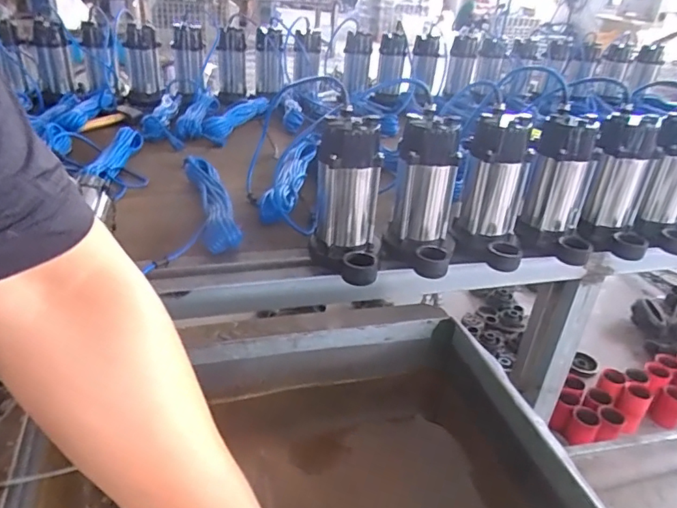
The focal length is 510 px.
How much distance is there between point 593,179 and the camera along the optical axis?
0.923m

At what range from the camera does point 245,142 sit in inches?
57.22

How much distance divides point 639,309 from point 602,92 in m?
0.853

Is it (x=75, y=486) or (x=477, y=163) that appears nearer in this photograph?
(x=75, y=486)

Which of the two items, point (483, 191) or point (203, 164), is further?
point (203, 164)

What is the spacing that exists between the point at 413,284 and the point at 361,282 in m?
0.121

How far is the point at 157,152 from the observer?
125.3 cm

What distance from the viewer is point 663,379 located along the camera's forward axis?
1600 millimetres

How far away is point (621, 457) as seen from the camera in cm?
146.0

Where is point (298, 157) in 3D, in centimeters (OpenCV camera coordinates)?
(-9.0, -21.5, 114.4)

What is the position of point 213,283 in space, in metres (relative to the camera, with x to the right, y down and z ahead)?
(-0.194, 0.046, 0.790)

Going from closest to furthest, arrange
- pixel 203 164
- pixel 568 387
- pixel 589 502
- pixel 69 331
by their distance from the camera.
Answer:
1. pixel 69 331
2. pixel 589 502
3. pixel 203 164
4. pixel 568 387

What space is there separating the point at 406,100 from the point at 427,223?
0.993 metres

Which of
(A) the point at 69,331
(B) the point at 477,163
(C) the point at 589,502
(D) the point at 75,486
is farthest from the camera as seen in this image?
(B) the point at 477,163

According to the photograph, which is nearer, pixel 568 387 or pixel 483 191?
pixel 483 191

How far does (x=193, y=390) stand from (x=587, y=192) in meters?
0.839

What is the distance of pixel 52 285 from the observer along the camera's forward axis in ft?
0.954

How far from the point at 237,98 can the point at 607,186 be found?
3.815ft

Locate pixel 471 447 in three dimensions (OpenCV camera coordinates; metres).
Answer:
(0.185, 0.270, 0.720)

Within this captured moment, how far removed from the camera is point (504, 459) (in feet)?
2.179

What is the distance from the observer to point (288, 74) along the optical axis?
167.2 centimetres

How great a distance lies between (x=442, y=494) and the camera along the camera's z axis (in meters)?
0.668

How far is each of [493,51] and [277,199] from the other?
3.963 feet
